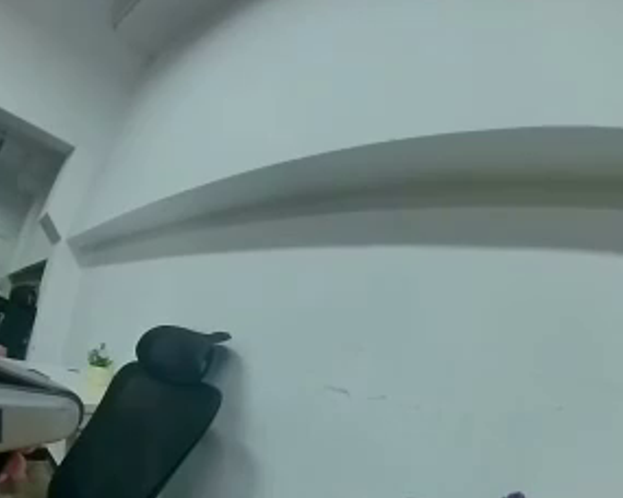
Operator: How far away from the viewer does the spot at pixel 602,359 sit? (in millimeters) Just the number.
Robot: 396
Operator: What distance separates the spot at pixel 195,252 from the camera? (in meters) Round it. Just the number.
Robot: 1.29
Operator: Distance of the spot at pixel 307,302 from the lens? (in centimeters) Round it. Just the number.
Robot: 85
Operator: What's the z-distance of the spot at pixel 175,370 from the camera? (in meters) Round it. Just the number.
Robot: 0.89
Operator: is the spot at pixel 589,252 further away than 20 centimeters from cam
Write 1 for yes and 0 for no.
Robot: 1
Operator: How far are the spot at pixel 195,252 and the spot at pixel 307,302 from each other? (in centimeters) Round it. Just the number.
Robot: 62
